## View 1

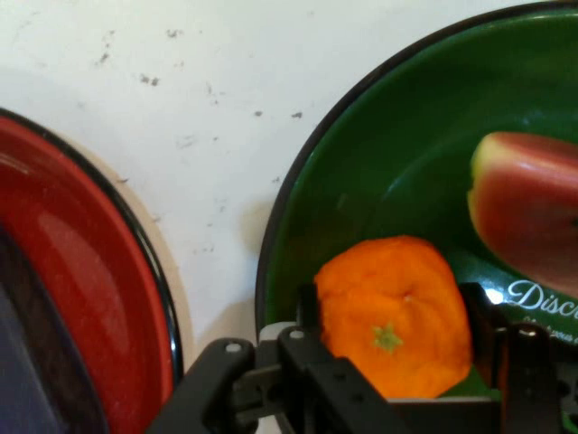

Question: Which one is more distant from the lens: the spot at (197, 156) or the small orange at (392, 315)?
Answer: the spot at (197, 156)

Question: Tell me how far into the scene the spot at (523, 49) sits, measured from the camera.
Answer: 8.4 in

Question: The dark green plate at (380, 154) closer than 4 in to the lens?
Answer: nope

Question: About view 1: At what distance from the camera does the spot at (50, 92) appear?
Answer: 10.5 in

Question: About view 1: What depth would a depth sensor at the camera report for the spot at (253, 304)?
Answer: 9.5 in

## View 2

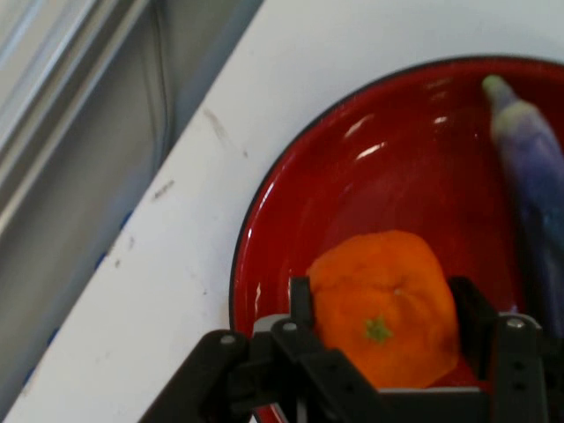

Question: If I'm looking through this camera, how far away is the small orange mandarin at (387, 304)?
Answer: 6.4 in

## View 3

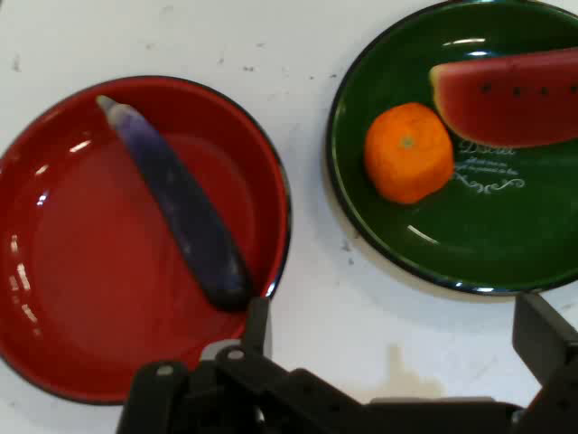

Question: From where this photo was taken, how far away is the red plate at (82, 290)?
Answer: 16.6 in

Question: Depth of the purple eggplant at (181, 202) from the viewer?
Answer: 15.6 in

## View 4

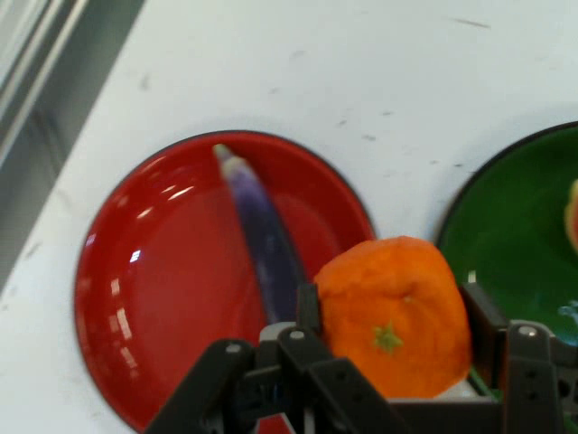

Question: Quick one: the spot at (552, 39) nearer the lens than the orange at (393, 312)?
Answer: nope

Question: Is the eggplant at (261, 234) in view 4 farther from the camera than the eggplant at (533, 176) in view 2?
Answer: yep

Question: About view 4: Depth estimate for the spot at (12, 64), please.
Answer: 23.5 in

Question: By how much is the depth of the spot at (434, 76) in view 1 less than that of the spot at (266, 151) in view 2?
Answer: 4.6 in

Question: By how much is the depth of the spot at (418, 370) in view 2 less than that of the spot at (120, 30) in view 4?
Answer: 19.9 in

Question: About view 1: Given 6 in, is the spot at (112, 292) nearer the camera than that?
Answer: nope

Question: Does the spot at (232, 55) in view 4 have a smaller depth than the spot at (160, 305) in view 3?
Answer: nope

